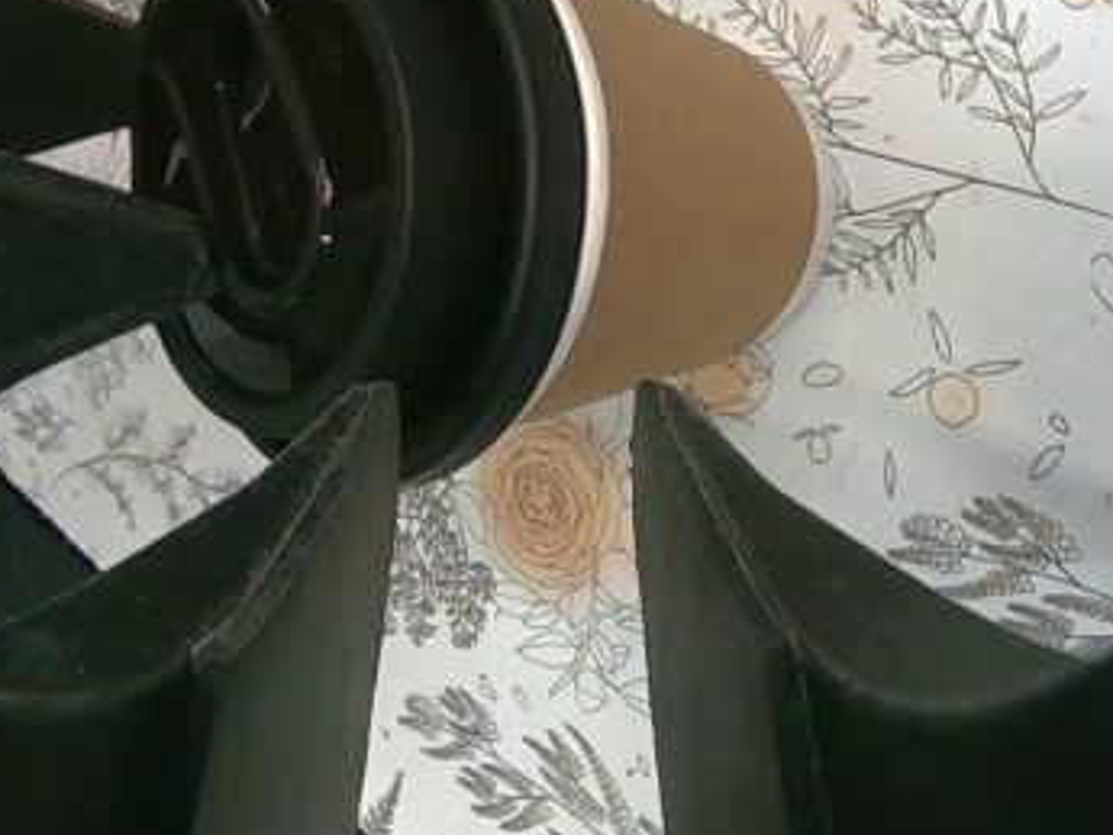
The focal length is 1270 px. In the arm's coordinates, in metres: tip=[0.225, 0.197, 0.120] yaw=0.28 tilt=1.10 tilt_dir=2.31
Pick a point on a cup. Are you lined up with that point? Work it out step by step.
Cup: pixel (482, 185)
Spot straight below the gripper: (908, 381)
Gap right in the image: about -0.008 m
Gap up in the image: about 0.028 m
Image right, in the arm's axes = (cos(yaw), sin(yaw)) = (cos(0.28), sin(0.28)) = (0.961, 0.276)
Image up, in the arm's axes = (-sin(yaw), cos(yaw)) = (-0.276, 0.961)
Move = gap right * image right + gap up * image up = -0.008 * (0.961, 0.276) + 0.028 * (-0.276, 0.961) = (-0.015, 0.025) m
Goal = tip + move = (0.225, 0.197) + (-0.015, 0.025) = (0.210, 0.222) m
Length of the move = sqrt((-0.015)^2 + 0.025^2) = 0.029 m
Lined up (within 0.02 m)? 0.029 >= 0.02, so no
